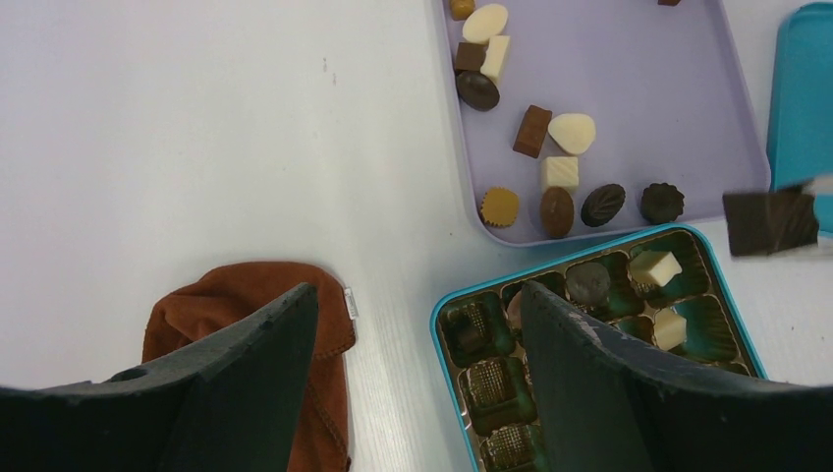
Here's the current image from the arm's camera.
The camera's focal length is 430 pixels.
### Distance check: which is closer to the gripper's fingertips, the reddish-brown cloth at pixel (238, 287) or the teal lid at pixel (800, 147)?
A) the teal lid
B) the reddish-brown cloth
B) the reddish-brown cloth

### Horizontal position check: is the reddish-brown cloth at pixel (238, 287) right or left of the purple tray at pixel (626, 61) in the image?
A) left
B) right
A) left

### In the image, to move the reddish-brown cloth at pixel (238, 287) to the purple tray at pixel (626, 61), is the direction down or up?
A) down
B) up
B) up

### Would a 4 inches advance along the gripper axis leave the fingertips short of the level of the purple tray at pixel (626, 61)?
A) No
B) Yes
B) Yes

